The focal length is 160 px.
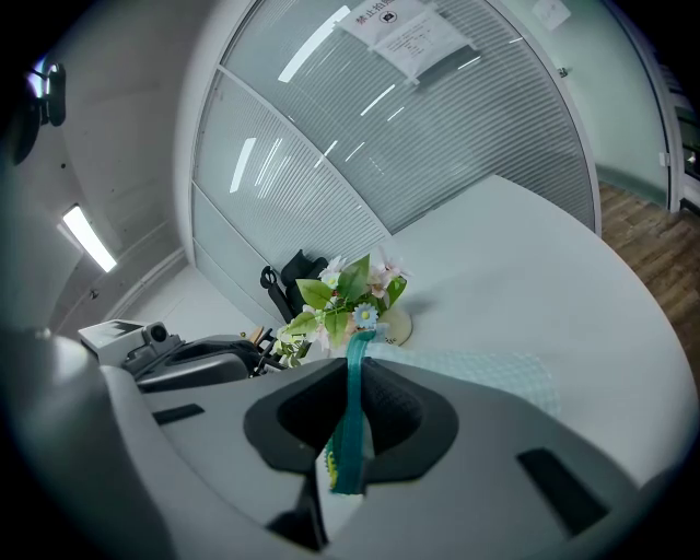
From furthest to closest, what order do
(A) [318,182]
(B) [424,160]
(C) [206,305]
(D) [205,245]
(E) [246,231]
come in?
(C) [206,305]
(D) [205,245]
(E) [246,231]
(A) [318,182]
(B) [424,160]

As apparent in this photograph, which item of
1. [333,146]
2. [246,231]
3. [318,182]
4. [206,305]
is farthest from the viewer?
[206,305]

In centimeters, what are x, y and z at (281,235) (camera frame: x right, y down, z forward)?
(-53.7, -30.4, 117.1)

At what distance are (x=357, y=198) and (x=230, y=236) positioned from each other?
1.422 meters

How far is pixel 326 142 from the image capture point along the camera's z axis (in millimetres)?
687

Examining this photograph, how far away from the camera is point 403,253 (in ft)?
1.961

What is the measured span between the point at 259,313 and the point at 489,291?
2819 mm

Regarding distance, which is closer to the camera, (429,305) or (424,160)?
(429,305)

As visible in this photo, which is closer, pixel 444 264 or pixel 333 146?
pixel 444 264

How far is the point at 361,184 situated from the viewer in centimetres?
76.9

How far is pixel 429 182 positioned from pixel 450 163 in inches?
4.85

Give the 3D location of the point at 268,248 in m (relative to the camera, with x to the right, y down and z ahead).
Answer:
(-0.724, -0.233, 1.320)

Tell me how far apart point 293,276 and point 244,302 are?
6.027 feet

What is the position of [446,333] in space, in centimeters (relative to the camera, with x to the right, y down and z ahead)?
(15.5, 9.5, 24.4)

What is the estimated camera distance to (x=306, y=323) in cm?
22.1

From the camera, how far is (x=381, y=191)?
0.761 metres

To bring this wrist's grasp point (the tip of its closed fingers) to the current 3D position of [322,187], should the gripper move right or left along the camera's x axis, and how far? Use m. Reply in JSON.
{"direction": "left", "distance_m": 0.162}

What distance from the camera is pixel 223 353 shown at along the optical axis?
9.2cm

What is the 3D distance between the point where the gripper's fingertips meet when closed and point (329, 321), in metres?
0.121

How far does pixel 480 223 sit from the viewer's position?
0.369 m

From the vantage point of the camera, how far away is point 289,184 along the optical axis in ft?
2.912

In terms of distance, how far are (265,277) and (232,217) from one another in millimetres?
636

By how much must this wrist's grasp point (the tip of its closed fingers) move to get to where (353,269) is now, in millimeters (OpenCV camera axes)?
(9, -62, 132)

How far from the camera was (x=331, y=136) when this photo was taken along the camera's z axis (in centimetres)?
65.9

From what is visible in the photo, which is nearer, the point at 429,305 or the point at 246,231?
the point at 429,305

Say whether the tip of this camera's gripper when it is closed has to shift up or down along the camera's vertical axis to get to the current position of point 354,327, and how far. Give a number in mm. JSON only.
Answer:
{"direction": "down", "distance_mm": 27}

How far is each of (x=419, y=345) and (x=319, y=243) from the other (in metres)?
0.949
